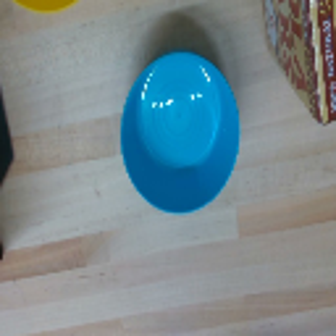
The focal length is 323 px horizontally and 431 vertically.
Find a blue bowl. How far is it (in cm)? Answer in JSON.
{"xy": [182, 132], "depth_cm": 36.3}
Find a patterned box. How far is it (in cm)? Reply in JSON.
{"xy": [305, 53], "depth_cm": 23.0}
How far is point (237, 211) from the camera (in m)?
0.401
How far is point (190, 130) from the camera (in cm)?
36.2
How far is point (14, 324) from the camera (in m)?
0.467
